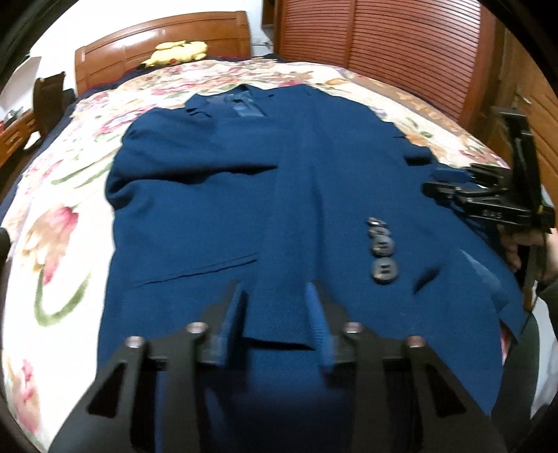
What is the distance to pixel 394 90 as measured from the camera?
553 millimetres

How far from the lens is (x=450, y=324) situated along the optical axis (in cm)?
9.9

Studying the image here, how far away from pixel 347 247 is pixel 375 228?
0.101 feet

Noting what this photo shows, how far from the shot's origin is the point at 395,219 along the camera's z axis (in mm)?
166

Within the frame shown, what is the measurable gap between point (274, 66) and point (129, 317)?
117.8 cm

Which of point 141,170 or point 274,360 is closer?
point 274,360

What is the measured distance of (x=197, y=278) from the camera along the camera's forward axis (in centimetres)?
12.8

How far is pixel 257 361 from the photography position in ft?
0.30

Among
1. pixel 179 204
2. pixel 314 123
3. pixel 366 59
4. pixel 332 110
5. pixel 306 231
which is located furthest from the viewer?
pixel 366 59

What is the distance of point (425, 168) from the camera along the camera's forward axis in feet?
0.79

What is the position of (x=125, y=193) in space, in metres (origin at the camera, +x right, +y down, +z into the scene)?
(-0.157, -0.039, 0.178)

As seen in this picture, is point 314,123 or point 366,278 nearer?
point 366,278

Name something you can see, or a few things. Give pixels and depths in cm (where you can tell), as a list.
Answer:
- navy blue suit jacket [216,195]: 18.1 cm
- slatted wooden wardrobe [384,49]
- floral bedspread [56,223]

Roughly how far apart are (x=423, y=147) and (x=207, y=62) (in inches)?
56.13

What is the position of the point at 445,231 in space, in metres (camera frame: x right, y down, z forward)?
(0.163, 0.000, 0.162)

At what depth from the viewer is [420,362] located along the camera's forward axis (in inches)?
2.01

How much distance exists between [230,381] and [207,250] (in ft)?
0.29

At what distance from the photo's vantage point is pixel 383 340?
0.07 meters
